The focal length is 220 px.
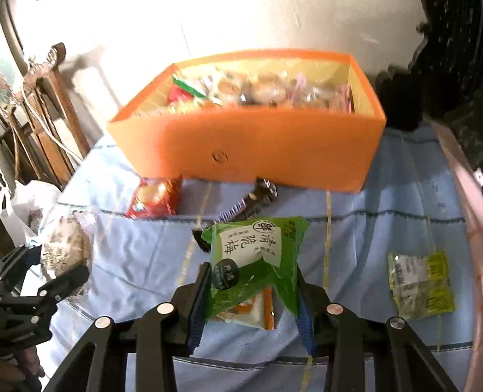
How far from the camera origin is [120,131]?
0.25 meters

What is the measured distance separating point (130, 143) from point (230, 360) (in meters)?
0.29

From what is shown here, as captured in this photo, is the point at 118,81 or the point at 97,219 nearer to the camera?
the point at 97,219

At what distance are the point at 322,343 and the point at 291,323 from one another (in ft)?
0.46

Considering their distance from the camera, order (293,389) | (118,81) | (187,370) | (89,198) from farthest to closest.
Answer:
(118,81) → (89,198) → (187,370) → (293,389)

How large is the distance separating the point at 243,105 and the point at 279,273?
0.24 metres

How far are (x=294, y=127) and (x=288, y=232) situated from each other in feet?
0.39

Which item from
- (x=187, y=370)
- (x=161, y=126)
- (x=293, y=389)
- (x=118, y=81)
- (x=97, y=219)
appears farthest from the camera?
(x=118, y=81)

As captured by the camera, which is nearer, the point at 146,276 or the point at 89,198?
the point at 146,276

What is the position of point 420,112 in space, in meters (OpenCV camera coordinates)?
(0.313, -0.157, 0.268)

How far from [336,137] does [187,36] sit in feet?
1.29

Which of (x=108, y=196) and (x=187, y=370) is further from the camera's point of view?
(x=108, y=196)

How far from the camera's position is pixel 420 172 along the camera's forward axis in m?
0.25

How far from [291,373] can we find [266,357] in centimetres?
3.0

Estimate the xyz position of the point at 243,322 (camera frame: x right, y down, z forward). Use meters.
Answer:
(0.000, 0.120, 0.181)

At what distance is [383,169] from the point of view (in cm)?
26.4

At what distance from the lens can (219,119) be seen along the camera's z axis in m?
0.21

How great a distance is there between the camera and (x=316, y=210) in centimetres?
24.6

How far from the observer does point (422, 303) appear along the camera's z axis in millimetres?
143

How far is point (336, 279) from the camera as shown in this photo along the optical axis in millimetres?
194

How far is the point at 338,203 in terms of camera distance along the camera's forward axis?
24.5 centimetres

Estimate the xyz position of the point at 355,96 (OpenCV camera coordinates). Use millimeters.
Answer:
(168, -153, 272)

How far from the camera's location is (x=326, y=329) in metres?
0.07
